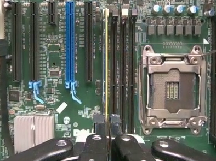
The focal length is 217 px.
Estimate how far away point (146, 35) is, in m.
0.247
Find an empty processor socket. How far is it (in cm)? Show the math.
Pixel: (173, 90)
Edges: (172, 54), (172, 127)
Apparent size = 127 − 54 = 73 px
Physical size ≈ 8.4 cm
Distance = focal length × physical size ÷ apparent size = 217 × 8.4 ÷ 73 = 25.0 cm
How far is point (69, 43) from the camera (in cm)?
24.3
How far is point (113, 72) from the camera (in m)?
0.247
